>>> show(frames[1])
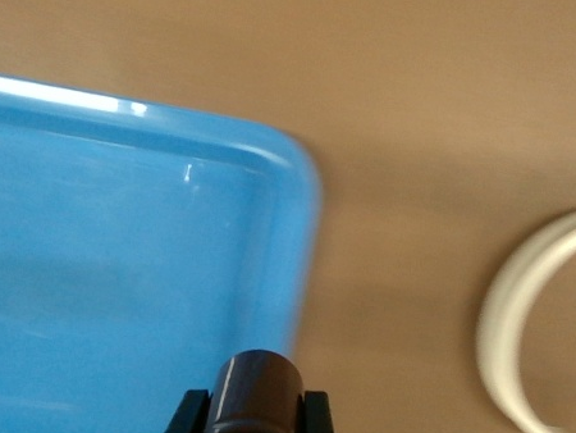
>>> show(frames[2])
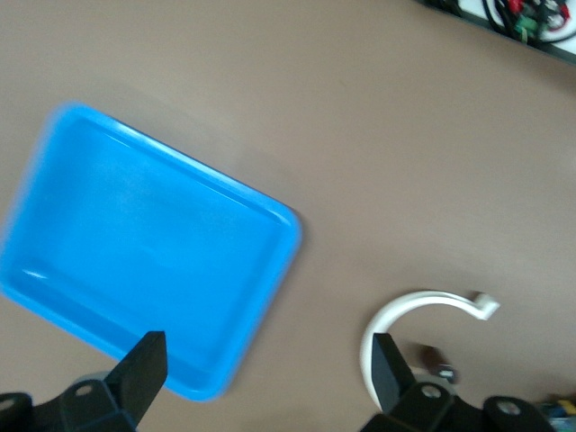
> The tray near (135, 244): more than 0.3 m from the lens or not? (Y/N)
Y.
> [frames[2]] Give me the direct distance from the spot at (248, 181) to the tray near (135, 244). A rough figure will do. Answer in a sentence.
The real-world distance between the spot at (248, 181) and the tray near (135, 244) is approximately 0.17 m.
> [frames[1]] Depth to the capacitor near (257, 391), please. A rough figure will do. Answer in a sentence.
From where the picture was taken, the capacitor near (257, 391) is about 0.14 m away.
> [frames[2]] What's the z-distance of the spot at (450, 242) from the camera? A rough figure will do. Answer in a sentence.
Measured from the camera, the spot at (450, 242) is 0.41 m away.
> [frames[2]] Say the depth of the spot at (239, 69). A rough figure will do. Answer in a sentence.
The distance between the camera and the spot at (239, 69) comes out to 0.42 m.
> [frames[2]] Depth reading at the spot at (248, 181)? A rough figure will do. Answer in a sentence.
The distance from the camera to the spot at (248, 181) is 0.42 m.
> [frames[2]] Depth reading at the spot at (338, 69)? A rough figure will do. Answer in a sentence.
The scene depth at the spot at (338, 69) is 0.41 m.
